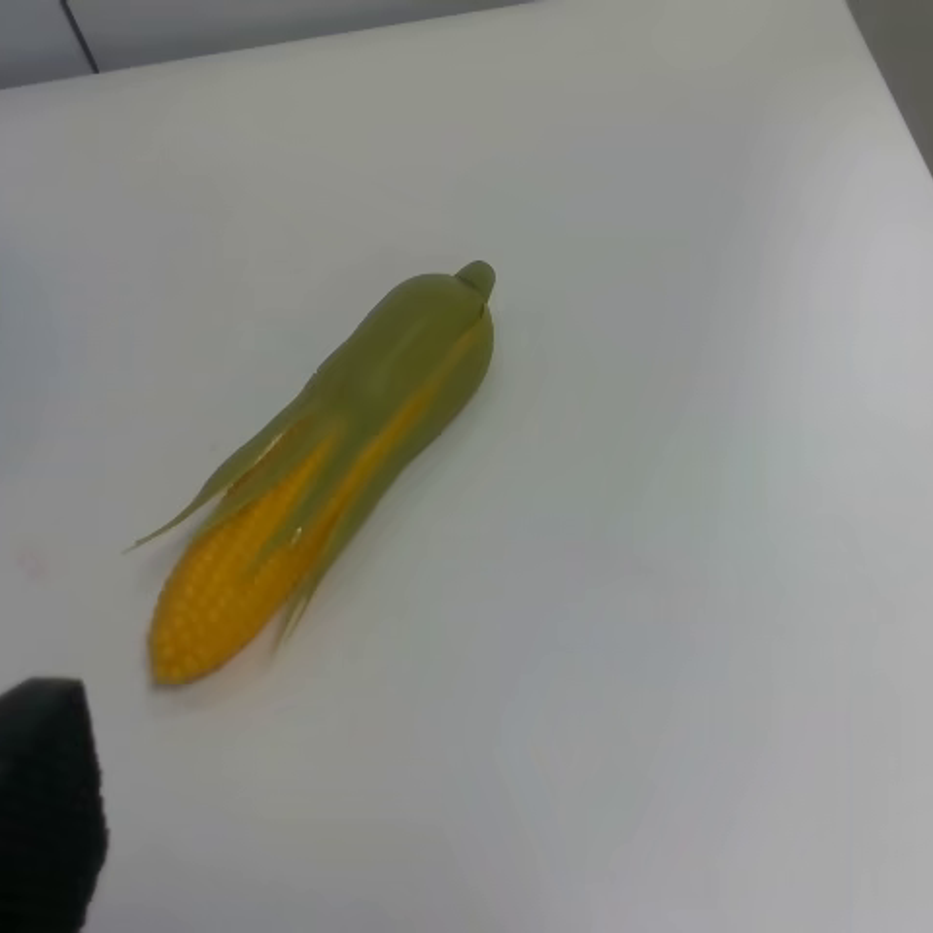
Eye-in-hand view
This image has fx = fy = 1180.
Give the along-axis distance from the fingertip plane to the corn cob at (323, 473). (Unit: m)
0.277 m.
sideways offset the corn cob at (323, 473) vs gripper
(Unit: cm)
7.8 cm to the left.
